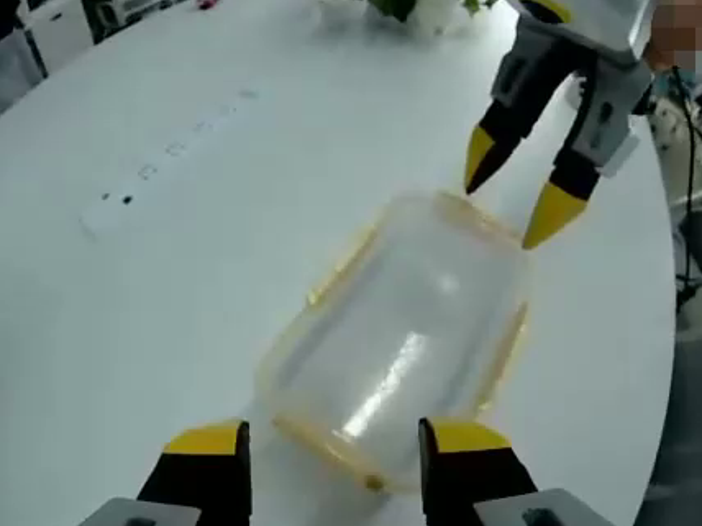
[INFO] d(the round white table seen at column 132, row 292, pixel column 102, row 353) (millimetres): 58
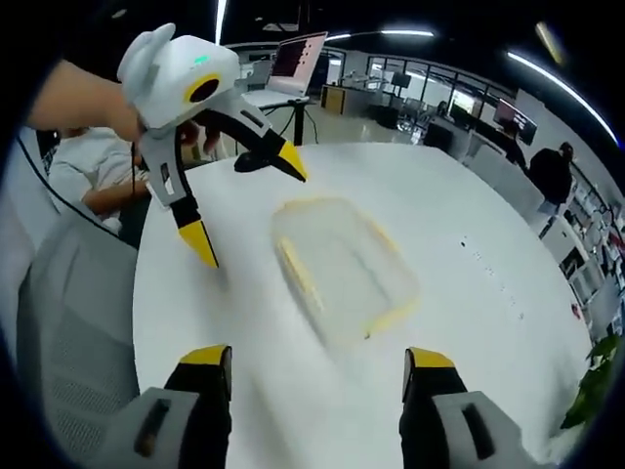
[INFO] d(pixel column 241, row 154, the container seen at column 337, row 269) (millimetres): 374
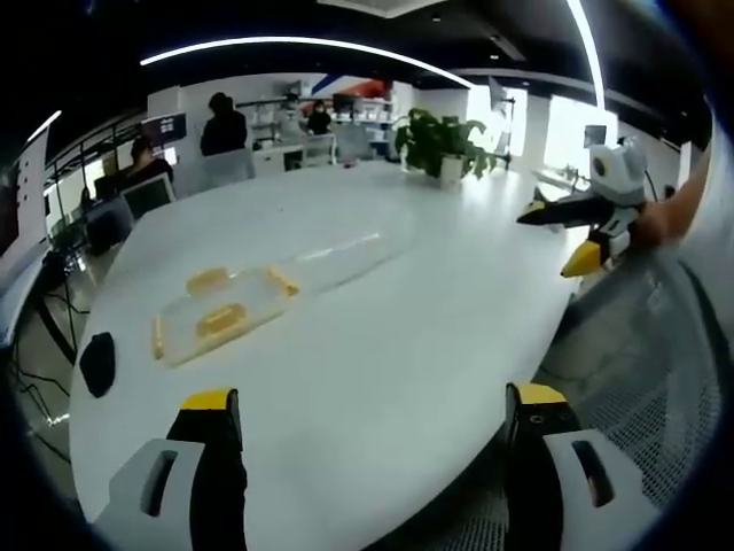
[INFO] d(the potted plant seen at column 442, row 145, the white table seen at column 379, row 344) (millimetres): 713
